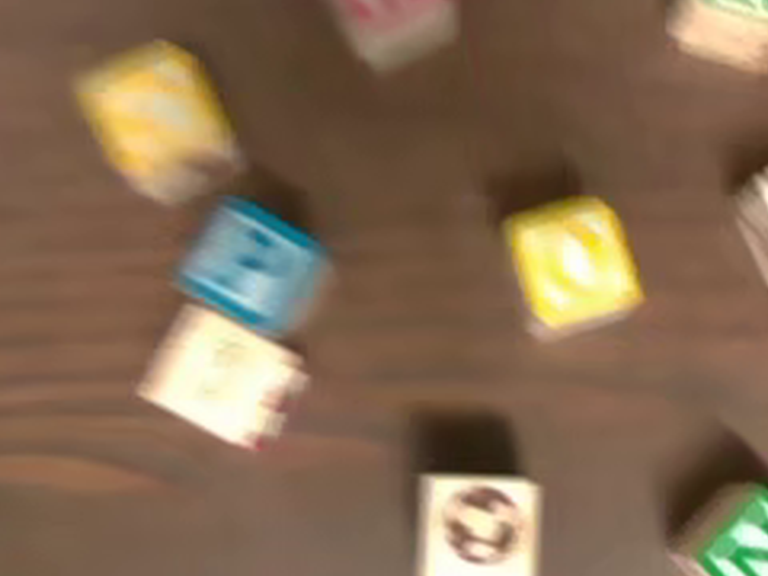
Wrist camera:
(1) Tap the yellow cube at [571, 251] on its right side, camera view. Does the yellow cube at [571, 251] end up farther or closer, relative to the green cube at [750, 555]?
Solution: Farther
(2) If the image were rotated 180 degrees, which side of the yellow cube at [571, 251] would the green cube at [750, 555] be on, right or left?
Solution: Left
